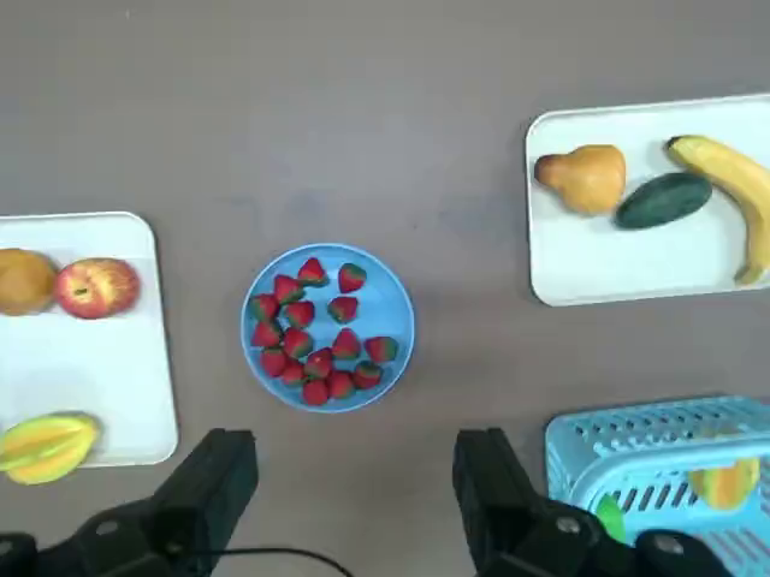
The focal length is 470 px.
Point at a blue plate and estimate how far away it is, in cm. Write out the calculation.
Position in the image: (386, 313)
Edges: (241, 328), (414, 328)
Apparent size = 414 - 241 = 173 px
Physical size: about 19.8 cm
Depth = focal length * physical size / apparent size = 470 * 19.8 / 173 = 53.8 cm
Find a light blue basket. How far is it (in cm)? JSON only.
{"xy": [629, 453], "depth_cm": 40.8}
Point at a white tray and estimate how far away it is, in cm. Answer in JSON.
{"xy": [102, 367], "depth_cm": 55.6}
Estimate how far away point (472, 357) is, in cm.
56.5
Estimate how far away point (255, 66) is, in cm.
51.0
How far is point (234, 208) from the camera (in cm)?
53.3
